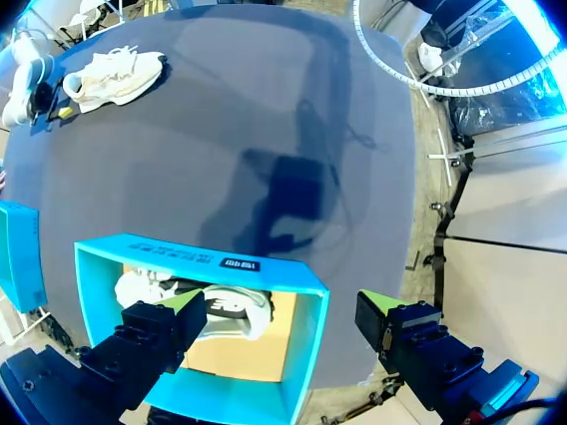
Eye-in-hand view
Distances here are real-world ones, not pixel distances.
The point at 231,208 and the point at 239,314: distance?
The estimated distance from the point at 239,314 to the point at 231,208 is 18.2 centimeters.

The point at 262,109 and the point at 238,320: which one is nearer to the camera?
Of the point at 238,320 and the point at 262,109, the one nearer the lens is the point at 238,320.

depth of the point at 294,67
In camera coordinates, the point at 294,67 has a depth of 37.2 centimeters.

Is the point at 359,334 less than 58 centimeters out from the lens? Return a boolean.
true

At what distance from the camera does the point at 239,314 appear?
The camera's distance to the point at 239,314 comes out to 30.8 centimeters.

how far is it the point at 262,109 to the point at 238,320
The direct distance between the point at 262,109 and the point at 238,320 works out to 37.6 centimeters.

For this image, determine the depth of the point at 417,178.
By my estimate, the point at 417,178 is 125.7 centimeters from the camera.

